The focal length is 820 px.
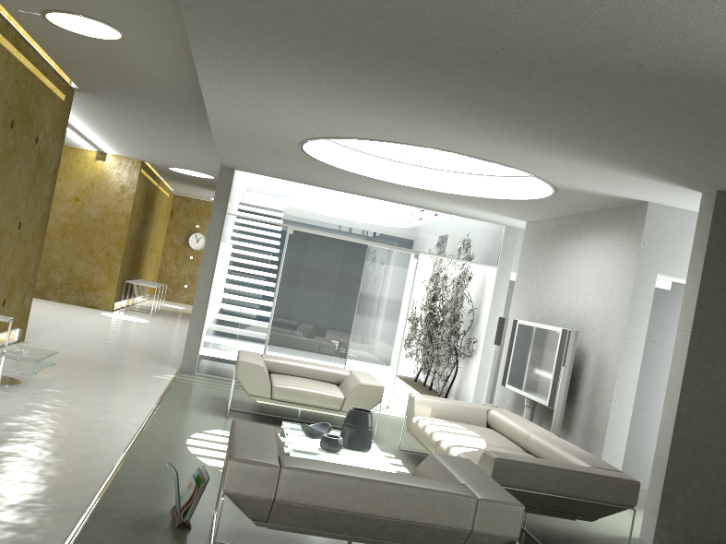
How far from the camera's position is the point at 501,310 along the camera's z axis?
36.5 ft

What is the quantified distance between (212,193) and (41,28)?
14.8m

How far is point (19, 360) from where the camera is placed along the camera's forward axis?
7.79 metres

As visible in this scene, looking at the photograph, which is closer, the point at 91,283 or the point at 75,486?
the point at 75,486

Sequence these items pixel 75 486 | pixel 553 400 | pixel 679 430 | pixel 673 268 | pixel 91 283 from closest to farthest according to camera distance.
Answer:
pixel 75 486 < pixel 679 430 < pixel 673 268 < pixel 553 400 < pixel 91 283

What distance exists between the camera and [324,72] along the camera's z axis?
16.0 ft

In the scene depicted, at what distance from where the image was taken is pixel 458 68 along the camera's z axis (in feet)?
14.1

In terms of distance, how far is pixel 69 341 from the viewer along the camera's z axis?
11268mm

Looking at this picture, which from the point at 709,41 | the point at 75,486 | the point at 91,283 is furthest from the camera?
the point at 91,283

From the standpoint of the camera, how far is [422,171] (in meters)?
9.05

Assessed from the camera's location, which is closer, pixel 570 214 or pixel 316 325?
pixel 570 214

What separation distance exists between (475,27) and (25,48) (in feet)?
20.2

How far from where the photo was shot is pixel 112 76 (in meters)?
9.17

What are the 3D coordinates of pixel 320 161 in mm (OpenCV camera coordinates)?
(-444, -1153, 8544)

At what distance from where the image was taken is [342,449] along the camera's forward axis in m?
6.46

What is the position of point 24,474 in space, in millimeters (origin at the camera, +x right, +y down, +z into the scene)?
(-2024, 1211, 4869)

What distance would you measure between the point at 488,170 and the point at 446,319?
3974 millimetres

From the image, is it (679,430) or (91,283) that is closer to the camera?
(679,430)

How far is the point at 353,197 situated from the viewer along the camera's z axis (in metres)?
10.8

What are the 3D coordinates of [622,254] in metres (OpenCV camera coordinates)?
(2.37, -0.16, 7.51)

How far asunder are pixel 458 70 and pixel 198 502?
2973 millimetres

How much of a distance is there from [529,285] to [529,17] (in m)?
6.60

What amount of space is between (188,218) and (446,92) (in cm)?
2135
